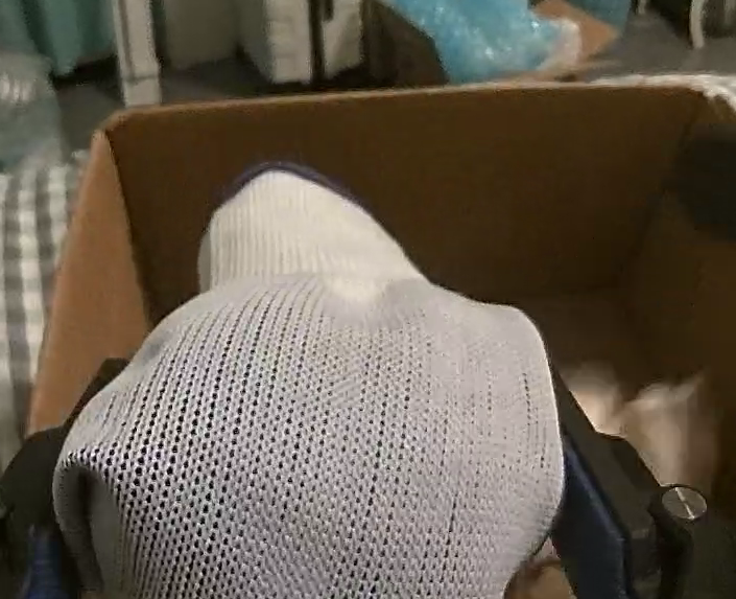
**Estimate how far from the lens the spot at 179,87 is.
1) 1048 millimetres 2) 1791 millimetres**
2) 1791 millimetres

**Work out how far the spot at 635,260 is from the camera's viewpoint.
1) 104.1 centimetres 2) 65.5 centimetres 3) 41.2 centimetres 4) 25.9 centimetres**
4) 25.9 centimetres

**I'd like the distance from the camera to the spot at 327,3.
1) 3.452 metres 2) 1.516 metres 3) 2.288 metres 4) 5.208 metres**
2) 1.516 metres

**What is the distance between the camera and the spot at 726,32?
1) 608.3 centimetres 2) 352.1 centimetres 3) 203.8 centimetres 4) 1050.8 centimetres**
3) 203.8 centimetres

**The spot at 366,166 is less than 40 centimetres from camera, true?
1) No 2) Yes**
2) Yes

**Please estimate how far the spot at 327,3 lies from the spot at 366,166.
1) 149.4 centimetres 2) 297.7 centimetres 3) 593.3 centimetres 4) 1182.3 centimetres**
1) 149.4 centimetres

